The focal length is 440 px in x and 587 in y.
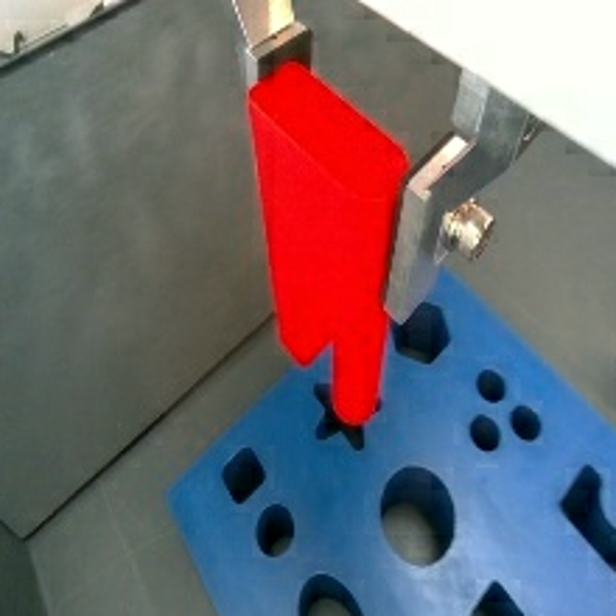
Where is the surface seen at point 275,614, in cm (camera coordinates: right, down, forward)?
(-1.7, 12.3, 23.2)

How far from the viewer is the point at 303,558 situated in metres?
0.244

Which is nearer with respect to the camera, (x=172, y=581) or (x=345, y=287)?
(x=345, y=287)

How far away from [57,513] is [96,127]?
21.3 cm

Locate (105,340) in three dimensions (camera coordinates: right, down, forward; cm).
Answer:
(-15.0, 1.8, 32.3)

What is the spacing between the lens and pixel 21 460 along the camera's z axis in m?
0.303

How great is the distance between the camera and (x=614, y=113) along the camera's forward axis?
62 millimetres

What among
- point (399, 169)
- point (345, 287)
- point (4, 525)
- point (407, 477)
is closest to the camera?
point (399, 169)

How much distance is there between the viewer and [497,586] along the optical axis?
0.764 feet

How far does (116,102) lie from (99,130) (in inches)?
0.78

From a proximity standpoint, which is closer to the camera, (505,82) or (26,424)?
(505,82)

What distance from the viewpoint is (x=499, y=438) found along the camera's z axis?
0.268m

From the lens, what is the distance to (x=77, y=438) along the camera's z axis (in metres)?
0.317

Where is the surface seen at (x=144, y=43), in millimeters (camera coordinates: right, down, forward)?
(-122, -148, 326)

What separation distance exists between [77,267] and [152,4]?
6.19 inches

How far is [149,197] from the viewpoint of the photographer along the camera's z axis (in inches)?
13.08

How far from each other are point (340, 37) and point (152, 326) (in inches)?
9.78

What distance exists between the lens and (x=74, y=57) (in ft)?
1.009

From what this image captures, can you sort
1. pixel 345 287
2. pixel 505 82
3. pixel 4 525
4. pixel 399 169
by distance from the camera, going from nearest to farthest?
pixel 505 82 < pixel 399 169 < pixel 345 287 < pixel 4 525

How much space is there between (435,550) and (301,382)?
11.9 cm

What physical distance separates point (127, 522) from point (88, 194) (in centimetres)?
17.9

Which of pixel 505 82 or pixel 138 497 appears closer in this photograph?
pixel 505 82

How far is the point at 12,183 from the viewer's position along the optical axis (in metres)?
0.296
